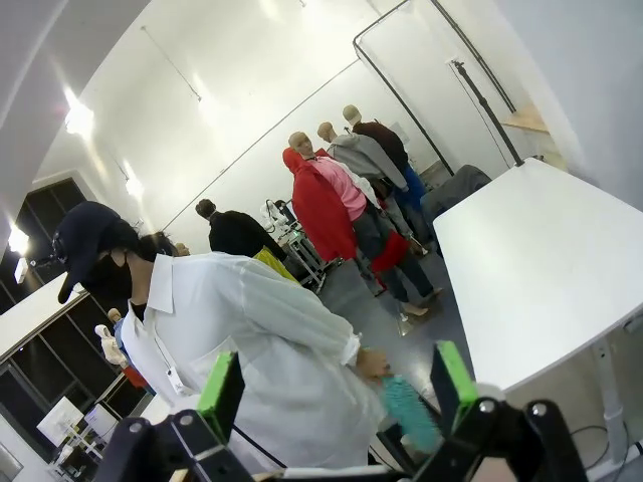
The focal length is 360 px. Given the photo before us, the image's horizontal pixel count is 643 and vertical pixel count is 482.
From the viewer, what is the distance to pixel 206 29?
4026mm

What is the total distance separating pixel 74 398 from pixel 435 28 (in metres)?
7.841

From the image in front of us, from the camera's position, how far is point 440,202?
2.243 m

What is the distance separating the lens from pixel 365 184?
8.651ft

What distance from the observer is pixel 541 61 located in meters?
0.999

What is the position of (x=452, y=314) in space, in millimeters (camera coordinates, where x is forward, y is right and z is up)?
(2360, 899, -444)

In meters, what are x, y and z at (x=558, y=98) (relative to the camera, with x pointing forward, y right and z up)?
(1.035, 0.856, 0.550)

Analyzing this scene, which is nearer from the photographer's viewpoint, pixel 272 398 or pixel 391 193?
pixel 272 398

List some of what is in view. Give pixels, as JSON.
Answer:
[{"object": "teal duster", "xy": [408, 406]}]

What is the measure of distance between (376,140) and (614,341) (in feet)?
8.479

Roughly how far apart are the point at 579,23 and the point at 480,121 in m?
2.635

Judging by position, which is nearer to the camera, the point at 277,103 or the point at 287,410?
the point at 287,410

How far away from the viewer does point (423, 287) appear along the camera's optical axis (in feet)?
8.684

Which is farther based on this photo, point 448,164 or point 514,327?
point 448,164

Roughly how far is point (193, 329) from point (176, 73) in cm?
485.3

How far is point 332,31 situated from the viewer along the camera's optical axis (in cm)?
381.6

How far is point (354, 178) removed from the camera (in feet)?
8.347

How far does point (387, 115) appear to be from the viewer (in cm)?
413.6
